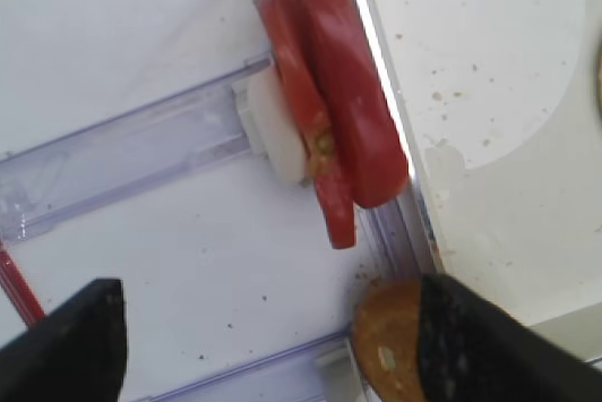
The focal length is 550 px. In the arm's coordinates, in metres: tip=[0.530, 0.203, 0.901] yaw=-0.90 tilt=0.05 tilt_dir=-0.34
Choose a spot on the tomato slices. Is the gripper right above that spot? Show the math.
Tomato slices: at (342, 135)
Where the gripper would land: (256, 153)
Offset right in the picture: about 0.026 m
Offset up in the picture: about 0.024 m
Picture right, in the arm's axes = (cos(yaw), sin(yaw)) = (cos(-0.90), sin(-0.90)) = (0.622, -0.783)
Picture up, in the arm's axes = (-sin(yaw), cos(yaw)) = (0.783, 0.622)
Move = offset right * picture right + offset up * picture up = 0.026 * (0.622, -0.783) + 0.024 * (0.783, 0.622) = (0.035, -0.005) m
New position = tip + move = (0.530, 0.203) + (0.035, -0.005) = (0.565, 0.198) m
Length of the move = sqrt(0.035^2 + (-0.005)^2) = 0.035 m
Lined up (within 0.02 m)? 0.035 >= 0.02, so no
